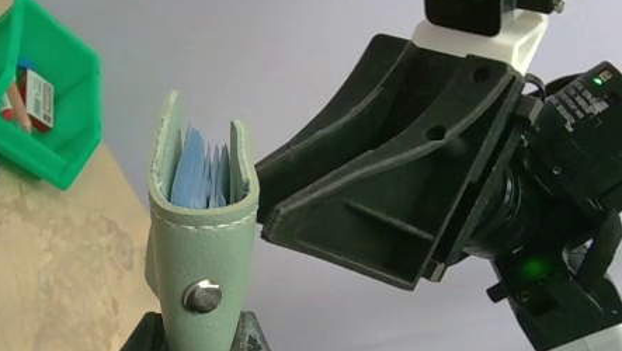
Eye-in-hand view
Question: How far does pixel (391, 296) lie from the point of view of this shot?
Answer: about 0.781 m

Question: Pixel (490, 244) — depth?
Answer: about 0.332 m

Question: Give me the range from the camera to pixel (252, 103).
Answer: about 0.764 m

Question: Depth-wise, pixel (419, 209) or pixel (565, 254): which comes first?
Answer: pixel (419, 209)

